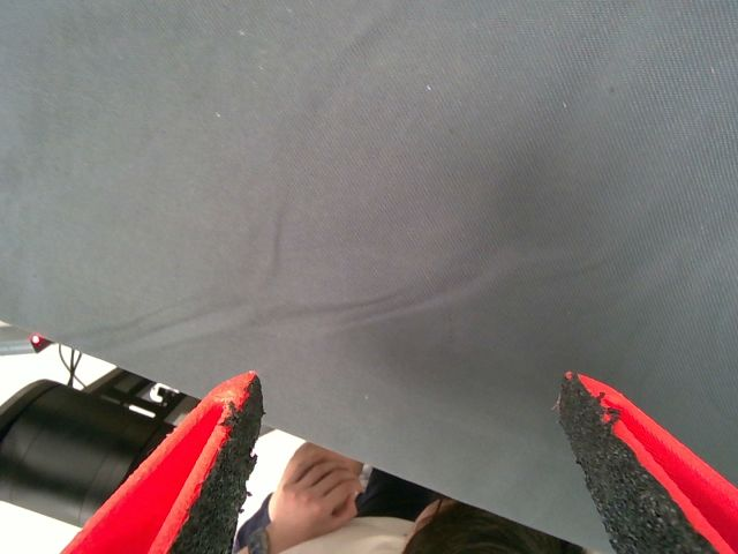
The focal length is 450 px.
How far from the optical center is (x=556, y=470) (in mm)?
210

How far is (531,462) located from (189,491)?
0.609 ft

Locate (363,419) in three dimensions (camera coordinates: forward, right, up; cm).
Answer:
(21.0, -0.4, -6.3)

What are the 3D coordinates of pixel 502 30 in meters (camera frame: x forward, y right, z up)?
(0.139, 0.041, 0.080)

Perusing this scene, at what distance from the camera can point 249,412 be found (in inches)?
3.40

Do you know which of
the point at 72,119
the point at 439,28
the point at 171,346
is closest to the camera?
the point at 439,28

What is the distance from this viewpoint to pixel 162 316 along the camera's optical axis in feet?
0.65

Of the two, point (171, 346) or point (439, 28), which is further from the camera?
point (171, 346)

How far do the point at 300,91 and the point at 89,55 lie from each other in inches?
2.99

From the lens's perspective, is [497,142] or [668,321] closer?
[497,142]

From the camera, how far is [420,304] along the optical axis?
181 mm

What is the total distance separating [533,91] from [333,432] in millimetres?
168

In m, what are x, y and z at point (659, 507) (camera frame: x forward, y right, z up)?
(0.066, 0.043, -0.033)

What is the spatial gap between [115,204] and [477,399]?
17.3 cm

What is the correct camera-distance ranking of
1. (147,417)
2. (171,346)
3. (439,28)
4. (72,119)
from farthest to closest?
(147,417)
(171,346)
(72,119)
(439,28)

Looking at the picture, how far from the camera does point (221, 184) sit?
16.9 cm

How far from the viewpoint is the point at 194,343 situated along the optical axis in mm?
202

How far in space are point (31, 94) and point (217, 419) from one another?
0.524 ft

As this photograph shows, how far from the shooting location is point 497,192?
0.523ft

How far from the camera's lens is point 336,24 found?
143mm

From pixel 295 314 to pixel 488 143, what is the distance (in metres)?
0.10

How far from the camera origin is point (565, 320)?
177 mm

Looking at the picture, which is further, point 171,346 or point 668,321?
point 171,346
